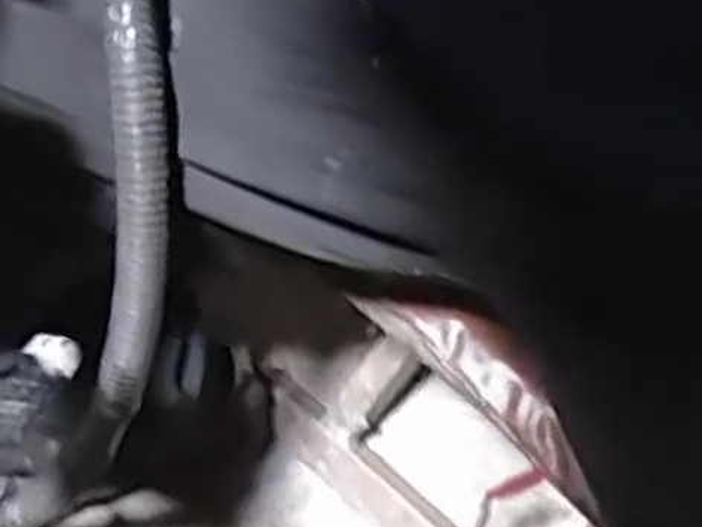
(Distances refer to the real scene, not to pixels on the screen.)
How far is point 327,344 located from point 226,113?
1.380 ft

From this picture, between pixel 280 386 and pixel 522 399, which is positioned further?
pixel 280 386

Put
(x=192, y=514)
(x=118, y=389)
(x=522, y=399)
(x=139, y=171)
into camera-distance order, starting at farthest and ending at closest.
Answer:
1. (x=192, y=514)
2. (x=522, y=399)
3. (x=118, y=389)
4. (x=139, y=171)

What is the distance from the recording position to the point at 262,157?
0.38m

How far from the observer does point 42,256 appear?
0.39 metres

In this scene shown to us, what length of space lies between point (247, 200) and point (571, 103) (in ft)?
0.41

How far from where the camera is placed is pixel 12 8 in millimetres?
364

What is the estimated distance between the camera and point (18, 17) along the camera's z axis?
36.5 cm

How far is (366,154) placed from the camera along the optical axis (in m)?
0.36

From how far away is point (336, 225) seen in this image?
39.0 cm

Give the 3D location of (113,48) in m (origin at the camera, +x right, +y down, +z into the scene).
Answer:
(-0.083, -0.075, 0.365)

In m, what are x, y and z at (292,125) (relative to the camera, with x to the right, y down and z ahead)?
(-0.021, -0.048, 0.369)

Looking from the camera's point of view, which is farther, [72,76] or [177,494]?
[177,494]

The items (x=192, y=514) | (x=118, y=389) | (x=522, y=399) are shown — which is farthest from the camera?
(x=192, y=514)

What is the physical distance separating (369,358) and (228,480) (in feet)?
0.41

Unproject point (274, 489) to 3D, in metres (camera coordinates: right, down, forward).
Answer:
(-0.051, 0.151, 0.686)

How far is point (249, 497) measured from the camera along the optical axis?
2.231 ft

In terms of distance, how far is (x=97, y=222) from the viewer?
0.41 meters

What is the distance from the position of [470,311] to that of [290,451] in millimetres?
258

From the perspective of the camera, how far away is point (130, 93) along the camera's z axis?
0.37 m

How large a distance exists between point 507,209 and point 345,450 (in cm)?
30.5

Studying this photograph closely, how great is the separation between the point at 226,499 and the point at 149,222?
1.118 feet

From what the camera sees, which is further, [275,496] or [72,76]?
[275,496]
